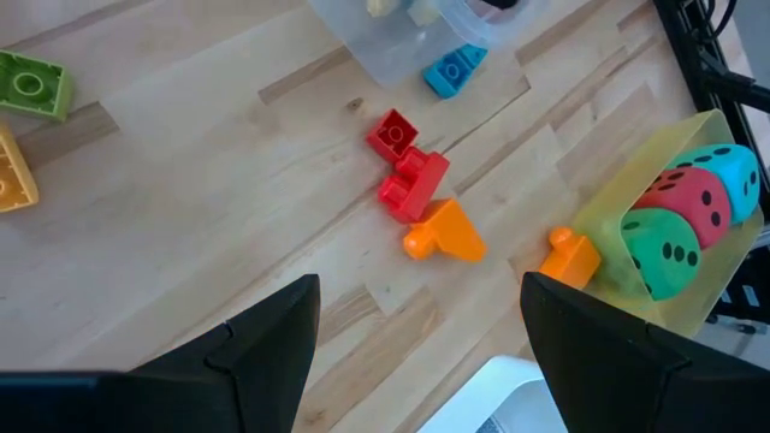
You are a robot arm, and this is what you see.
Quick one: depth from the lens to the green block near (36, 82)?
23.5cm
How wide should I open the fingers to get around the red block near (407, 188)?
3.7cm
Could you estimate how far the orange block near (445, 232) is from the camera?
34.2cm
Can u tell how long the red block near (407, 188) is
6.0cm
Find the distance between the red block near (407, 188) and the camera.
33.4cm
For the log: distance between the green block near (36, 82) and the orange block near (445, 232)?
30.1cm
